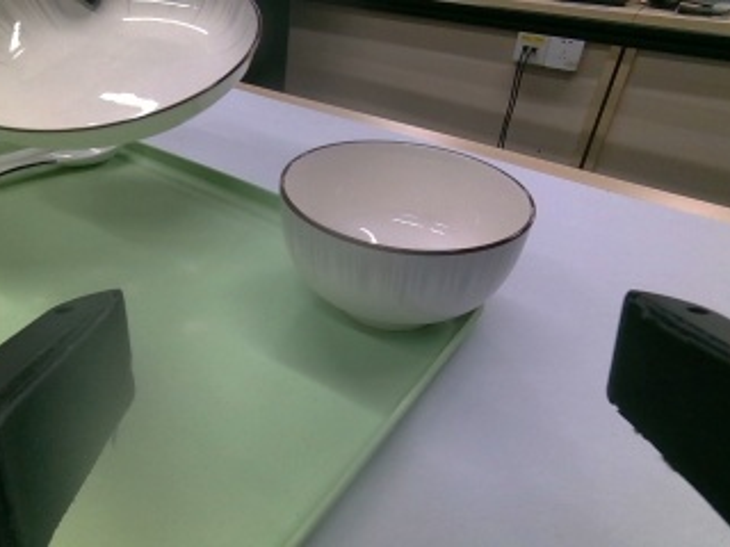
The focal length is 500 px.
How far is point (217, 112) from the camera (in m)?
0.513
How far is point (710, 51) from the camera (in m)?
1.178
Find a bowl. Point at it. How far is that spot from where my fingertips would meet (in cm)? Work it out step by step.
Where the fingertips would meet: at (364, 302), depth: about 11.2 cm
Bowl: at (407, 229), depth: about 28.3 cm
Forward = object depth - fingertip depth = 28.3 - 11.2 = 17.1 cm
Right of the fingertips: about 3.8 cm
Down from the fingertips: about -3.2 cm
Total distance = sqrt(forward^2 + right^2 + down^2) = sqrt(17.1^2 + 3.8^2 + (-3.2)^2) = 17.8 cm
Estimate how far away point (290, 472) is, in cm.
17.6
